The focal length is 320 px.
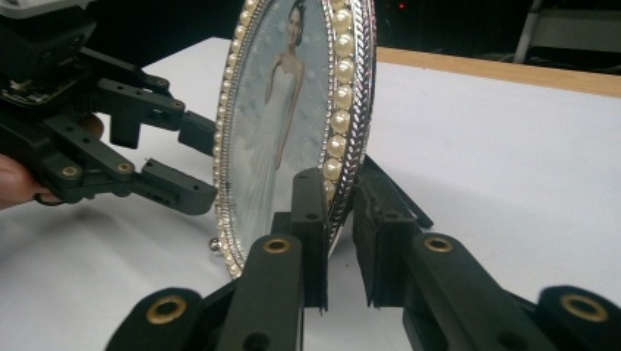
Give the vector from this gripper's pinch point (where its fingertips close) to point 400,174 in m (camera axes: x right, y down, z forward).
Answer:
(0.061, -0.009, 0.132)

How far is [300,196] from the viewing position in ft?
0.279

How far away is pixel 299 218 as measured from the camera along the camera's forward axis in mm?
75

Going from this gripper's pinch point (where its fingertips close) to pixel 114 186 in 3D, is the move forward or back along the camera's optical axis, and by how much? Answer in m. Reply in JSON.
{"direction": "forward", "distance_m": 0.050}

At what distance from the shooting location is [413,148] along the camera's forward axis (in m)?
0.266

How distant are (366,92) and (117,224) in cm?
22.1

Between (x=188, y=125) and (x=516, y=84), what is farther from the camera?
(x=516, y=84)

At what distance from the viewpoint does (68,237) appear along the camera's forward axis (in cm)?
23.2

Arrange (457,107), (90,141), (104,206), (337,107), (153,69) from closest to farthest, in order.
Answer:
(337,107) → (90,141) → (104,206) → (457,107) → (153,69)

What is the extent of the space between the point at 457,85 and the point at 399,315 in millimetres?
264

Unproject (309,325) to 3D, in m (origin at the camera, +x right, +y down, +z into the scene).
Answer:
(0.000, 0.079, 0.168)

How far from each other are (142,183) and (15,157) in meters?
0.060

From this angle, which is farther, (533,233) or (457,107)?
(457,107)

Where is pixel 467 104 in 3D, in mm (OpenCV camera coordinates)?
(155, -70, 308)

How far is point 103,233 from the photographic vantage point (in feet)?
0.757

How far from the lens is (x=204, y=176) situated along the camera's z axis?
0.266 m

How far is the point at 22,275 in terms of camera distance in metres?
0.211

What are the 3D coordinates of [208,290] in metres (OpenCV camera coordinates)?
(-0.060, 0.068, 0.189)

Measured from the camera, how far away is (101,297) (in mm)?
192

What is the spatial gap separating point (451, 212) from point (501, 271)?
4.7 cm

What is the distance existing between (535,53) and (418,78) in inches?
56.66

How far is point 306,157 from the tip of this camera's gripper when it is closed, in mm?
20

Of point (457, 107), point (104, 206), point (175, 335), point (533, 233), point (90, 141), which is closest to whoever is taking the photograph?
point (175, 335)

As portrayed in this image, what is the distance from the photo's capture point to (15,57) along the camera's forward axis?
148 millimetres

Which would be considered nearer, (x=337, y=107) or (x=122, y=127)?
(x=337, y=107)

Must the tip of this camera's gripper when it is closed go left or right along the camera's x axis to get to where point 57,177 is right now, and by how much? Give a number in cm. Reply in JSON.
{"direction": "left", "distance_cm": 12.5}

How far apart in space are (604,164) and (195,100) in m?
0.385
